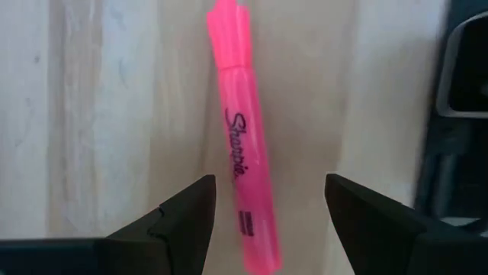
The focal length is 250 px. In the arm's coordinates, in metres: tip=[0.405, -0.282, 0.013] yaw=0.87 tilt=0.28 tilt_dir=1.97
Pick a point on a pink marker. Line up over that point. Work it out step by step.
Pink marker: pixel (243, 153)
Going straight down, the gripper lands at: (268, 183)
Error right in the picture ~ -0.012 m
Error up in the picture ~ 0.015 m
Picture right, in the arm's axes = (cos(yaw), sin(yaw)) = (cos(0.87), sin(0.87)) = (0.645, 0.764)
Picture up, in the arm's axes = (-sin(yaw), cos(yaw)) = (-0.764, 0.645)
Move = error right * picture right + error up * picture up = -0.012 * (0.645, 0.764) + 0.015 * (-0.764, 0.645) = (-0.019, 0.001) m
Target = tip + move = (0.405, -0.282) + (-0.019, 0.001) = (0.386, -0.281) m
Distance to move = sqrt((-0.019)**2 + 0.001**2) = 0.019 m
Lined up already (within 0.02 m)? 0.019 < 0.02, so yes
